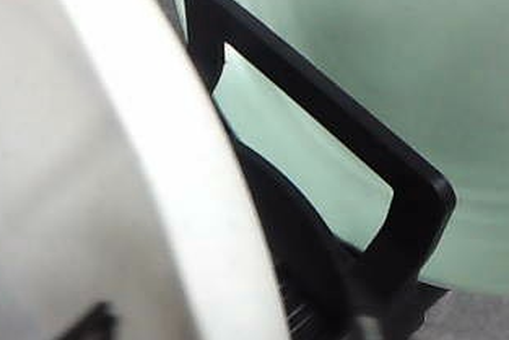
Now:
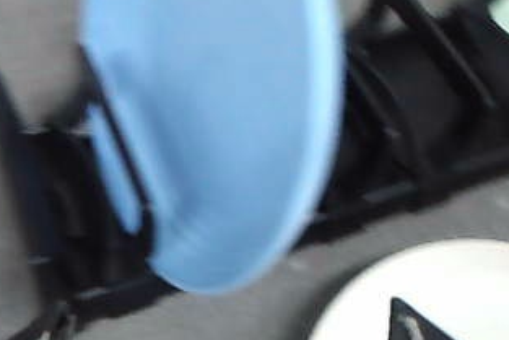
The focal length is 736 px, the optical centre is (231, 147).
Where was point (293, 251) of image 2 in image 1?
out of view
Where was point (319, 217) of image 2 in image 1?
out of view
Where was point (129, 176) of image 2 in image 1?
out of view
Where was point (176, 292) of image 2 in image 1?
out of view
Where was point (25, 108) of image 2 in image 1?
out of view
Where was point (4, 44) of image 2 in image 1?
out of view
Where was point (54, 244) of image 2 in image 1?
out of view
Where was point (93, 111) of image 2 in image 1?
out of view
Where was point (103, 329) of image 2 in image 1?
out of view
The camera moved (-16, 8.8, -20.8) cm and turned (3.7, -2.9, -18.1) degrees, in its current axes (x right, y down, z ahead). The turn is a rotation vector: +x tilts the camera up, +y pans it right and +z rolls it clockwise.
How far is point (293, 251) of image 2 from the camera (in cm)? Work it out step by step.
Match in image 1: out of view, so can't triangulate
Estimated depth ≈ 40.0 cm
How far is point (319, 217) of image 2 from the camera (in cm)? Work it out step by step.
Match in image 1: out of view, so can't triangulate
Estimated depth ≈ 38.4 cm
